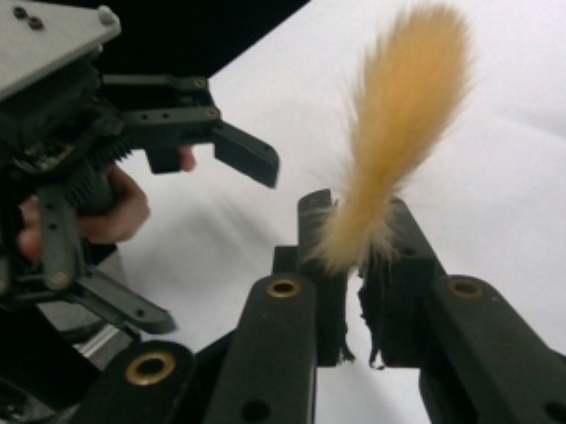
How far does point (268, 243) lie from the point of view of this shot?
I'd estimate 0.287 meters.
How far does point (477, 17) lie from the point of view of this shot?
I'd estimate 0.327 meters.
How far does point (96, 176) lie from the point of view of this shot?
I'd estimate 0.214 meters.
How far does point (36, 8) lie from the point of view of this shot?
I'd estimate 0.174 meters.
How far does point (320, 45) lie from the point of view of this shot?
I'd estimate 0.430 meters.
